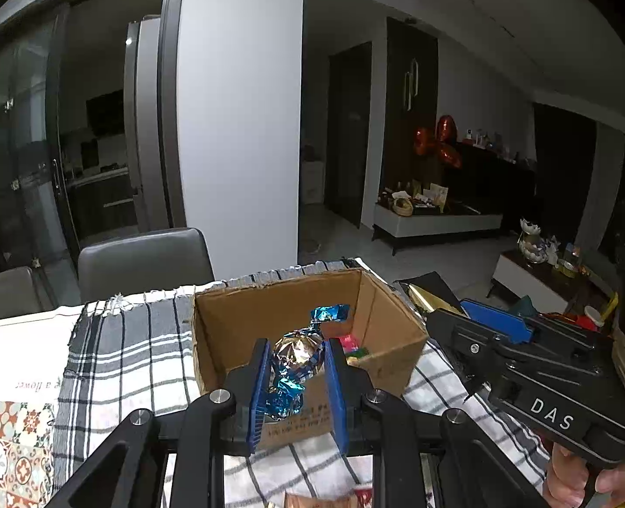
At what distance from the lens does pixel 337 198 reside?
11.096 feet

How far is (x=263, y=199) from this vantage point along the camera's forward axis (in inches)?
53.41

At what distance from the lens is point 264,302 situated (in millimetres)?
330

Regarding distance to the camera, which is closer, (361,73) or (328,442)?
(328,442)

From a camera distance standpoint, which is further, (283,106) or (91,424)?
(283,106)

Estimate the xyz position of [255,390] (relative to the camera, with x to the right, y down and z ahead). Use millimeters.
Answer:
(-19, 46, 81)

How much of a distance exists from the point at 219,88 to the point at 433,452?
134.6cm

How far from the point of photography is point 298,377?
10.9cm

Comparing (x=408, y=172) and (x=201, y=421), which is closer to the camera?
(x=201, y=421)

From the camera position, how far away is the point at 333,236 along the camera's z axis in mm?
2733

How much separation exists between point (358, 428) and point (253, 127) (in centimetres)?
131.7

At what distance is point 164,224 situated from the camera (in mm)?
1285

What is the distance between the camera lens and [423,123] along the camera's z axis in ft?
7.552

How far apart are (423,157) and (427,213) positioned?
0.615 metres

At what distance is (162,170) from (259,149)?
49.9cm

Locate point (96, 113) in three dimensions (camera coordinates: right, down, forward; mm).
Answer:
(-2609, -1856, 2171)

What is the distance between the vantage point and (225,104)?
1.062 m

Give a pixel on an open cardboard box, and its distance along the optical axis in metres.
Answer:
[257,313], 0.334 metres
